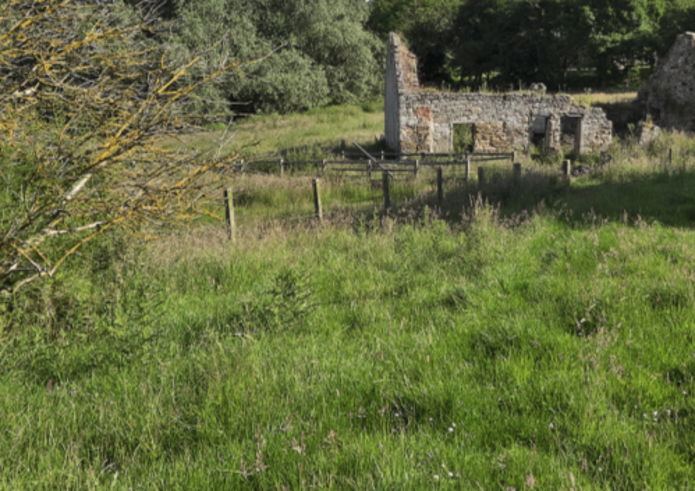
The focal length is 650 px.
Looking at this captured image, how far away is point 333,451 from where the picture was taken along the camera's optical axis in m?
3.79

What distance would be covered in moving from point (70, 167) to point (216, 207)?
720 centimetres

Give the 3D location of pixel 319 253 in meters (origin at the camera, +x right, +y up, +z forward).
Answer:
(-0.31, -0.09, 8.81)

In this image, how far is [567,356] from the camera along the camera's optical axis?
4.82 m

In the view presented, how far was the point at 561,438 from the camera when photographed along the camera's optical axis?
3755mm

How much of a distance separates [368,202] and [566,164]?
4597mm

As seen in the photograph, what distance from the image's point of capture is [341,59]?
141 ft

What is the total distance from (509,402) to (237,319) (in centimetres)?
295

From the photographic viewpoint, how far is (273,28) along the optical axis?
41554 millimetres

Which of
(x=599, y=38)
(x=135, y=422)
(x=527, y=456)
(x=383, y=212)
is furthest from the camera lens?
(x=599, y=38)

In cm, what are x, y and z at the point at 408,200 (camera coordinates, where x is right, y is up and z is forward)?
(131, 93, 1336)

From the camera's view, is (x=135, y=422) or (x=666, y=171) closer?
(x=135, y=422)

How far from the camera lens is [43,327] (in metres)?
5.86

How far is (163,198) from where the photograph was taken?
6729 millimetres

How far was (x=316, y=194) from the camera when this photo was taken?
1148 cm

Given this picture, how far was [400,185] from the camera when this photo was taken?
54.4 ft

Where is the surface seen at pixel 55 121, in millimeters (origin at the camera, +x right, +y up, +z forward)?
(-2661, 1189, 6638)

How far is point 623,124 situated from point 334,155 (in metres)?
10.9

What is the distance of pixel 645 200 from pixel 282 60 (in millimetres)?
30931

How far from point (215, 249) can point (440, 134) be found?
15.3m

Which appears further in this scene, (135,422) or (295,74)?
(295,74)

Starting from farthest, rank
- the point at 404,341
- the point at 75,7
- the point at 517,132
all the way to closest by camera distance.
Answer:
the point at 517,132, the point at 75,7, the point at 404,341

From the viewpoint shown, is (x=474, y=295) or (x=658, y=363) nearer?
(x=658, y=363)
